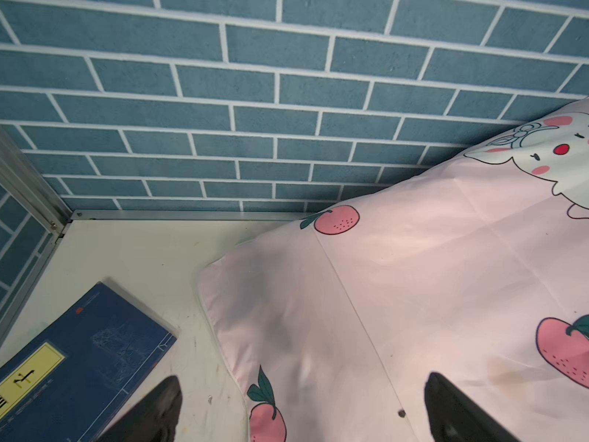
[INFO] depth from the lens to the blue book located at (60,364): 0.279 meters.
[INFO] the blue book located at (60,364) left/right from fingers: 0.280 meters left.
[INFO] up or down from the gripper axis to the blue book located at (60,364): Down.
